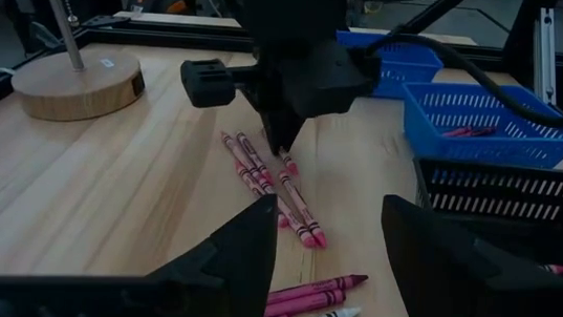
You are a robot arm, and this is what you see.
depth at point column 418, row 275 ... 3.1 inches
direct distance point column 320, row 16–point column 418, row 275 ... 6.2 inches
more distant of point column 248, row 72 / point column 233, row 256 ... Point column 248, row 72
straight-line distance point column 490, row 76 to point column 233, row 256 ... 24.4 inches
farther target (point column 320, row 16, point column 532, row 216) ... Point column 532, row 216
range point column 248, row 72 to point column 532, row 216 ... 10.8 inches
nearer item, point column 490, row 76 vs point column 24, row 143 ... Point column 24, row 143
